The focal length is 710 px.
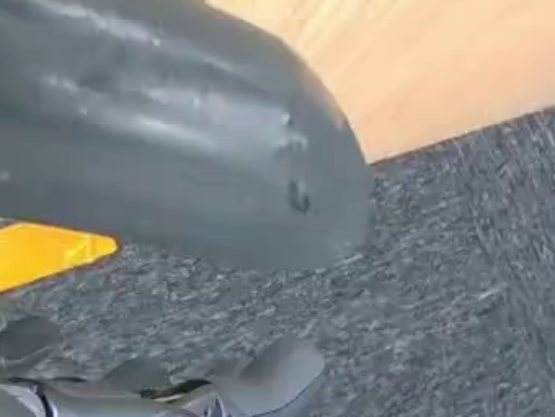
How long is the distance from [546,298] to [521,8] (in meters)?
0.498

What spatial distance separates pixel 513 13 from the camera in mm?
347

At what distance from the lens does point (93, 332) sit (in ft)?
2.144

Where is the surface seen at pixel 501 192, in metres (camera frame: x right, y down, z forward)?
(0.226, -0.018, 0.788)

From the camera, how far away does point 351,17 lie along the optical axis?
0.261m

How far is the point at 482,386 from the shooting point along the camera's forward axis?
29.42 inches

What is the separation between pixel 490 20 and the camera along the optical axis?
0.345 meters

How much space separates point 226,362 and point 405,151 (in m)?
0.285

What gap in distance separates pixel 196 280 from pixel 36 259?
156 millimetres

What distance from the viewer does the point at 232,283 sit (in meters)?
0.699

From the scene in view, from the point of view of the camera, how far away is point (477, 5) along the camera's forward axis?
1.015 ft

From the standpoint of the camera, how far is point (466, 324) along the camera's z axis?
754 mm

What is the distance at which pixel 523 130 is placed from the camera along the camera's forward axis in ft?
2.647

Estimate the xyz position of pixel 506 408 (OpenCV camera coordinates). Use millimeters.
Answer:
(218, 194, 750)

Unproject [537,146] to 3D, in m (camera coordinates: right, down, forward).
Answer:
(0.268, -0.067, 0.807)

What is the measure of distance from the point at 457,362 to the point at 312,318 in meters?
0.150

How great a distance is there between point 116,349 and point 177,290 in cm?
8.0
